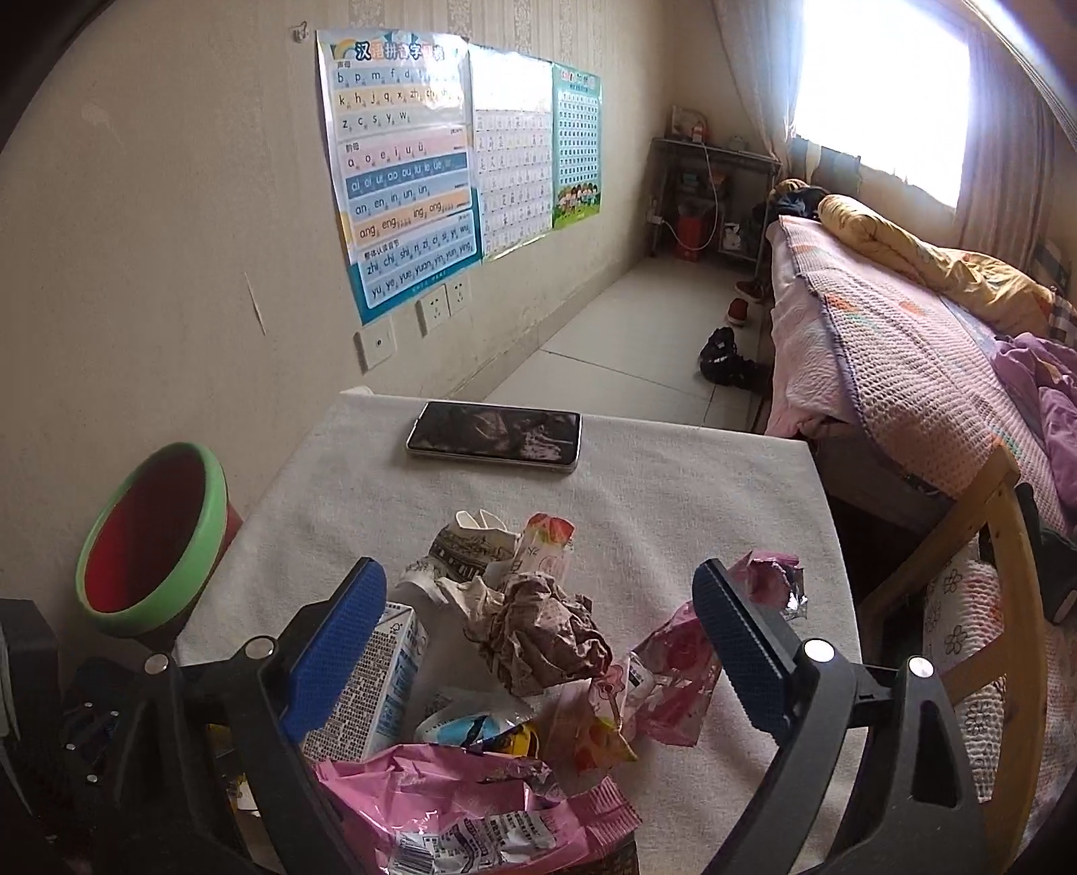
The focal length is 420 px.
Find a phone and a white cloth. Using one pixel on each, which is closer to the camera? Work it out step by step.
Phone: pixel (517, 435), depth ≈ 38.7 cm
White cloth: pixel (656, 499), depth ≈ 34.0 cm
Depths: 34.0 < 38.7
Answer: white cloth
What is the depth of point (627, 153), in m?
1.481
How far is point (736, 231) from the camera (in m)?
1.933
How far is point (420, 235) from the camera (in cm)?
75.4
